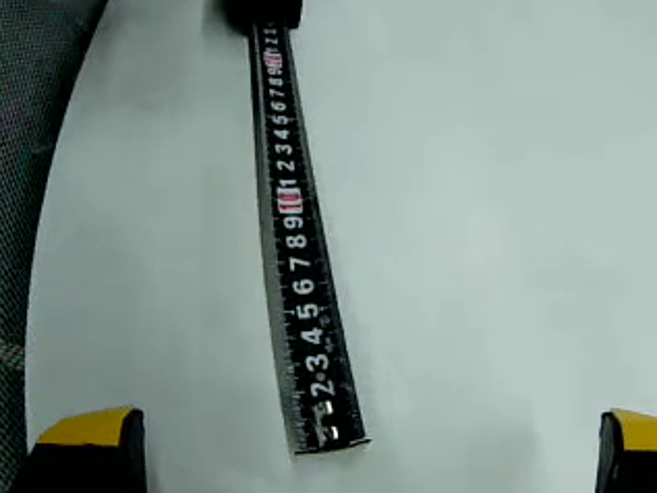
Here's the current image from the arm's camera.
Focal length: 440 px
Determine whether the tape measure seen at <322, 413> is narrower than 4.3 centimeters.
yep
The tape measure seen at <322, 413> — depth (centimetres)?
13.9 centimeters
